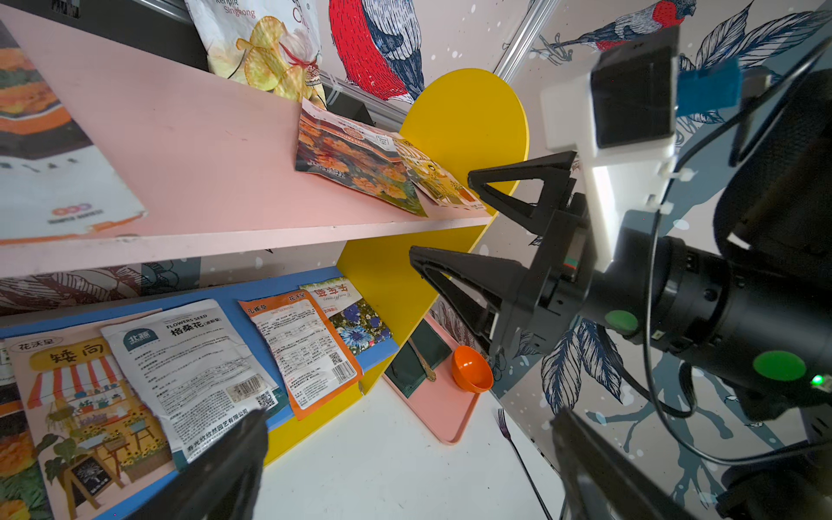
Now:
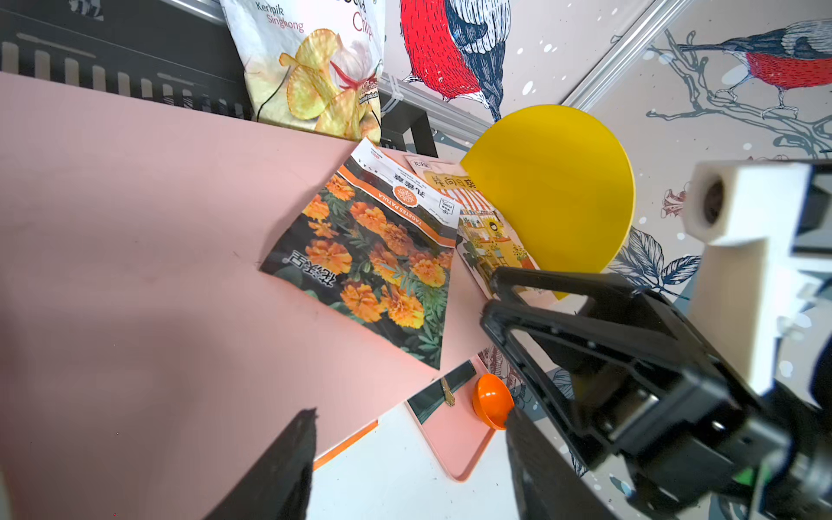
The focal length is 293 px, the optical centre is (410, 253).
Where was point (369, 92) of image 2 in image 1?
[313, 79]
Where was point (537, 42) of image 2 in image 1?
[445, 49]
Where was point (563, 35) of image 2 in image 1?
[464, 44]
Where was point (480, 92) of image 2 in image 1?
[408, 94]
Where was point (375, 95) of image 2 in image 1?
[318, 82]
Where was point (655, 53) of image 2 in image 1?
[536, 52]
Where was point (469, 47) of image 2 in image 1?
[392, 54]
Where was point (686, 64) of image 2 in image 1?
[559, 57]
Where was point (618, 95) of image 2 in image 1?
[518, 88]
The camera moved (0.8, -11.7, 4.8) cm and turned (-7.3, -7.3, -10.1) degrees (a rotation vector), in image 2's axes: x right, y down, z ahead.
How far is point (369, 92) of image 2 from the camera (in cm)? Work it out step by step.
Same point in image 1: (313, 79)
Lens distortion: small, but non-square pixels can throw off triangulation
Depth by eye: about 32.4 cm
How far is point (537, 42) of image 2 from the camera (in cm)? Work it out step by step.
Same point in image 1: (445, 49)
Lens distortion: small, but non-square pixels can throw off triangulation
Depth by eye: about 50.0 cm
